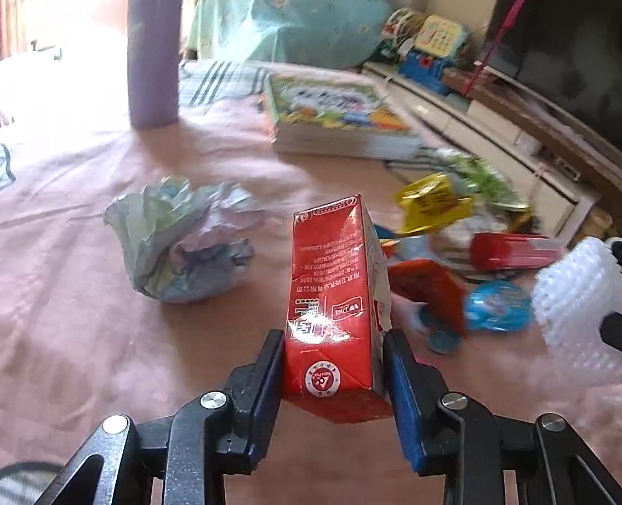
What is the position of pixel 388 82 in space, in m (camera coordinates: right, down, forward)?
(0.345, -0.775, 1.377)

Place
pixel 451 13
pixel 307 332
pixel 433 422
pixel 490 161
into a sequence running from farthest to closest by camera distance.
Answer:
1. pixel 451 13
2. pixel 490 161
3. pixel 307 332
4. pixel 433 422

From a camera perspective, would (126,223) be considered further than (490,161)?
No

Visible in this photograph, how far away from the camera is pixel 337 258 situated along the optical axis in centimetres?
12.5

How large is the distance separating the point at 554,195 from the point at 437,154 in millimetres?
860

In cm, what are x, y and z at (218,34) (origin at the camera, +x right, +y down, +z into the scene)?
(-52.7, -119.5, 153.9)

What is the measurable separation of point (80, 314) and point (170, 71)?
272 millimetres

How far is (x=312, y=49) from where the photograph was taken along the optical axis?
1340 millimetres

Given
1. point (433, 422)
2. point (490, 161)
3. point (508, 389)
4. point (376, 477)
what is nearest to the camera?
point (433, 422)

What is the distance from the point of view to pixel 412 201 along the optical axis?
0.242 metres

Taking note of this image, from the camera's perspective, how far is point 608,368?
0.133 metres

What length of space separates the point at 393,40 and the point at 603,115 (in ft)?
3.387

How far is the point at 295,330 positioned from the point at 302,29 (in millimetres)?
1542

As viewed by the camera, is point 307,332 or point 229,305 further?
point 229,305

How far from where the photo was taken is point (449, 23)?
1.153 meters

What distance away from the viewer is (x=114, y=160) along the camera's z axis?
0.898 feet

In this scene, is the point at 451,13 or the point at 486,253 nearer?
the point at 486,253

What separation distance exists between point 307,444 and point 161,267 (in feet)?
0.367

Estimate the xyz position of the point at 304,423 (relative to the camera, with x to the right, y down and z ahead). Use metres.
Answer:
(-0.004, 0.083, 0.149)

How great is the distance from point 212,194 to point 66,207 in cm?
16.3

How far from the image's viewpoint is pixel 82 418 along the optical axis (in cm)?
12.5

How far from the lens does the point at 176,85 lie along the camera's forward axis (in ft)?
1.073

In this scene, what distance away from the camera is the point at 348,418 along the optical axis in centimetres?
12.1
